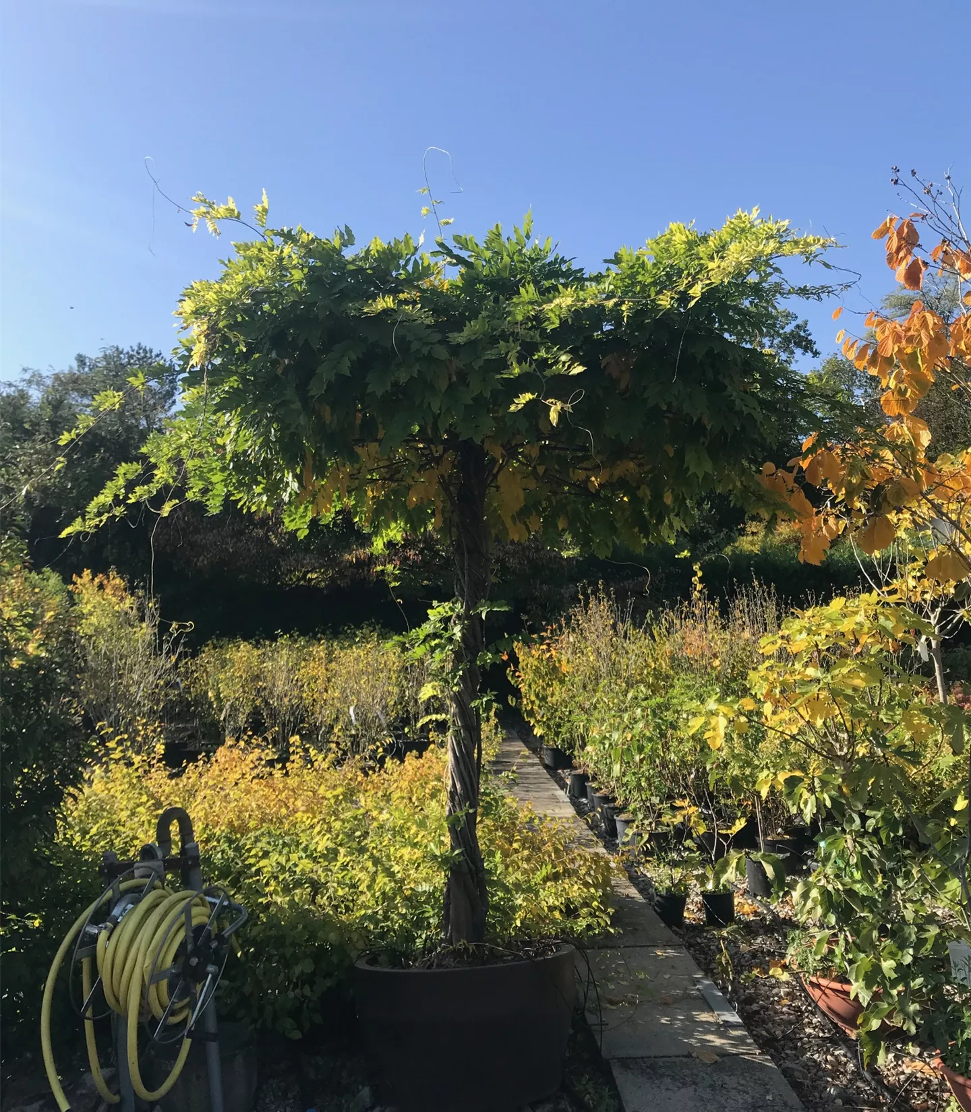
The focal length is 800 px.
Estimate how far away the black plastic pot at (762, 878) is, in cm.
407.8
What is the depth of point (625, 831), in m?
4.74
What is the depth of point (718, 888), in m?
3.76
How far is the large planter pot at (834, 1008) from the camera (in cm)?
280.1
